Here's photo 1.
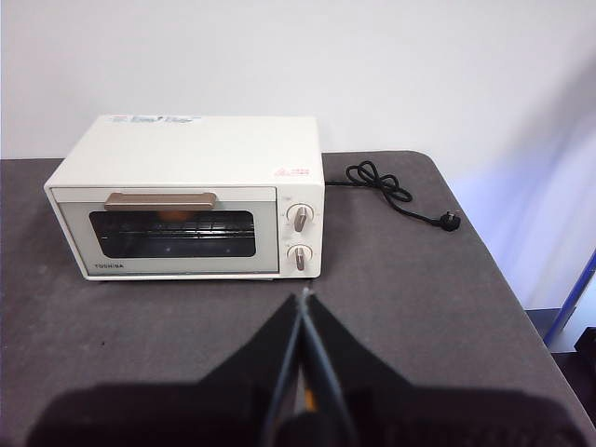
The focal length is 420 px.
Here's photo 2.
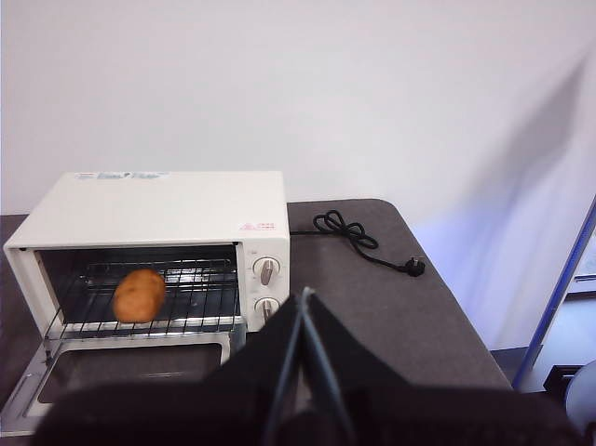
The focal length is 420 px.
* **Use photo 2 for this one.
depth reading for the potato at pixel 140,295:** 56.4 centimeters
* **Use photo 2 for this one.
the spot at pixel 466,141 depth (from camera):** 104.3 centimeters
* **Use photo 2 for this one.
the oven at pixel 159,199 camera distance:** 63.7 centimeters
